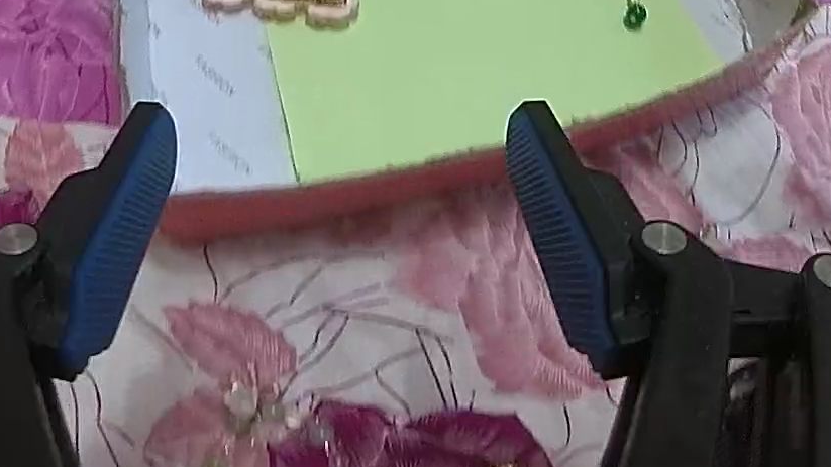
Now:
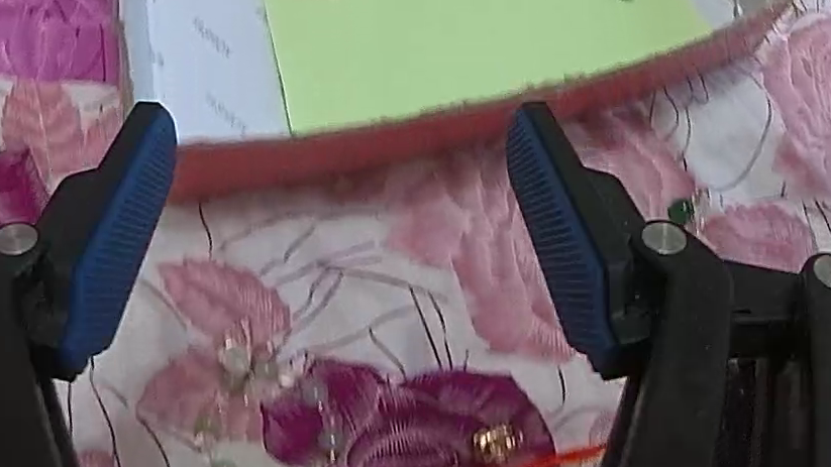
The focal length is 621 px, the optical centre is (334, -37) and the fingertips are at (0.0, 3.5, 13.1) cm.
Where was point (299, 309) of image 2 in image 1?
[305, 351]
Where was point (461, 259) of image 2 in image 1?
[468, 300]
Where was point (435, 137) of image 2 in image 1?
[440, 178]
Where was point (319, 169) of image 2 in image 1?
[324, 211]
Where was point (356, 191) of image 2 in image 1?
[361, 233]
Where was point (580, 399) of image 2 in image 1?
[584, 438]
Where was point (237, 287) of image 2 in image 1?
[243, 330]
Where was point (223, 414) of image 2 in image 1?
[229, 455]
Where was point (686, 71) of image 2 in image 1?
[695, 104]
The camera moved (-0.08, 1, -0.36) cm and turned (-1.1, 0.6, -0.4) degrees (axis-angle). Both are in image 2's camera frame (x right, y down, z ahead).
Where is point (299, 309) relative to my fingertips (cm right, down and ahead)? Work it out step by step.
In image 1: (305, 351)
Lens distortion: too large to triangulate
Depth: about 17.1 cm
Right of the camera: about -1.1 cm
Down from the camera: about 10.7 cm
From the fingertips = (right, down, depth) - fingertips = (-1.1, 10.7, 17.1) - (0.0, 3.5, 13.1) = (-1.1, 7.2, 4.0) cm
Between the fingers? no
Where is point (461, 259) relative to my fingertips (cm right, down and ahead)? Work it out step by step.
In image 1: (468, 300)
Lens distortion: too large to triangulate
Depth: about 18.4 cm
Right of the camera: about 4.2 cm
Down from the camera: about 9.7 cm
From the fingertips = (right, down, depth) - fingertips = (4.2, 9.7, 18.4) - (0.0, 3.5, 13.1) = (4.2, 6.2, 5.3) cm
Between the fingers? no
